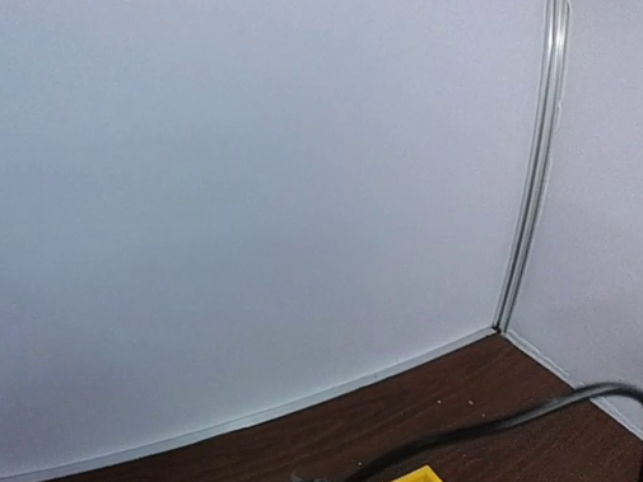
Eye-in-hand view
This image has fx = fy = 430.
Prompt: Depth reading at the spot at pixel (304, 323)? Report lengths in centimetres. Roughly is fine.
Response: 65

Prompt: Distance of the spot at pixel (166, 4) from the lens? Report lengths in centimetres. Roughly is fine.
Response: 40

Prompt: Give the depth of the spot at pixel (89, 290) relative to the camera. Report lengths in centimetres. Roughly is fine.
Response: 47

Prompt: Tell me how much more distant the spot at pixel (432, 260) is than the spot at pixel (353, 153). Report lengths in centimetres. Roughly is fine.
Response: 16

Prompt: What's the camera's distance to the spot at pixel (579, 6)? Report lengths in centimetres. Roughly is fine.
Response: 63

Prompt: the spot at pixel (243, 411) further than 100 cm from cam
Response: Nope.

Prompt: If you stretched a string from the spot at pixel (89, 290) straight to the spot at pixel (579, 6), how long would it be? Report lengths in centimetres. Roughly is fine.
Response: 93

